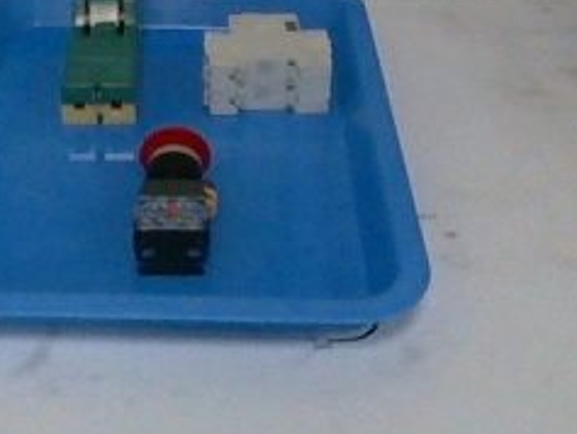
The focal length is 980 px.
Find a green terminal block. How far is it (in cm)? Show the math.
Location: (105, 30)
Edges: (71, 42), (137, 42)
Size in the image = 137 - 71 = 66 px
True size: about 4.1 cm
Distance from the camera = focal length * true size / size in the image = 980 * 4.1 / 66 = 60.9 cm
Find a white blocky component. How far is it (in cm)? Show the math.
Location: (266, 64)
Edges: (205, 63), (329, 63)
Size in the image = 329 - 205 = 124 px
True size: about 7.5 cm
Distance from the camera = focal length * true size / size in the image = 980 * 7.5 / 124 = 59.3 cm
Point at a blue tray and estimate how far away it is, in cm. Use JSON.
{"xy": [8, 206], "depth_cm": 52.4}
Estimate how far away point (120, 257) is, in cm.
49.0
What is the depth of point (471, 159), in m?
0.570
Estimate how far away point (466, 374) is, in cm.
42.8
